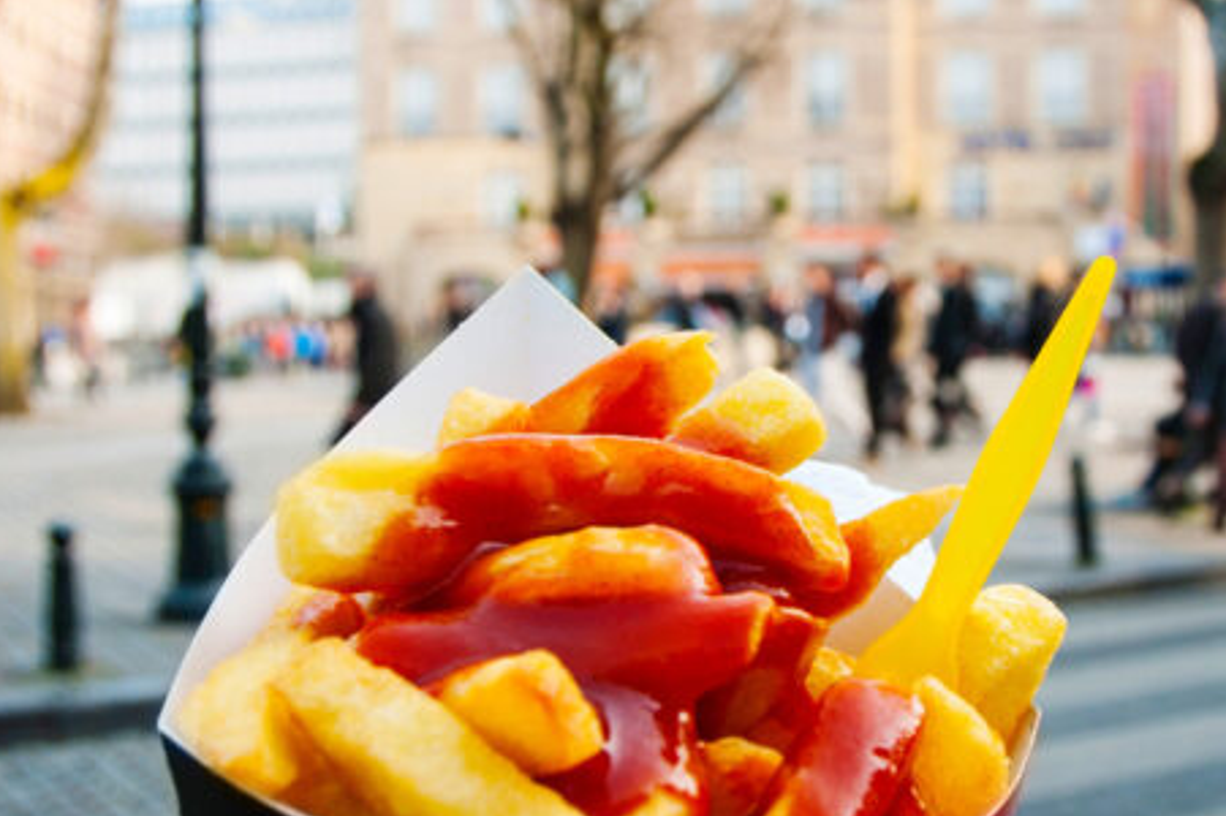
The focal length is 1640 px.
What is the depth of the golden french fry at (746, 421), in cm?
97.0
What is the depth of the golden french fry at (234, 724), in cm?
76.5
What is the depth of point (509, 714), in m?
0.72
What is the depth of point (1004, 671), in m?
0.93
